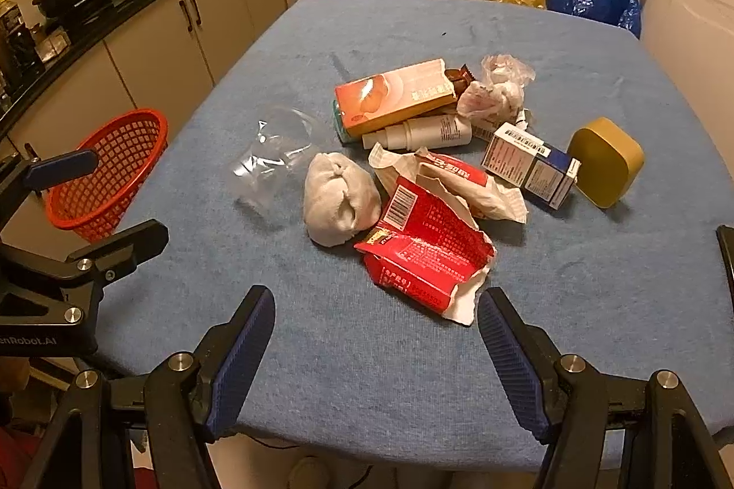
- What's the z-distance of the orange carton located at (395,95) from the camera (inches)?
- 11.7 in
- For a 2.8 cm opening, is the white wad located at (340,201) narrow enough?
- No
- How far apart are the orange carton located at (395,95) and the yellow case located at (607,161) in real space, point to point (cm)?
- 19.2 cm
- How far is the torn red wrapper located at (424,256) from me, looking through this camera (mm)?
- 236 mm
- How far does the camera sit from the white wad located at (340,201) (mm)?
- 237 mm
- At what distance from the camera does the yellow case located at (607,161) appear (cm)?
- 24.4 cm
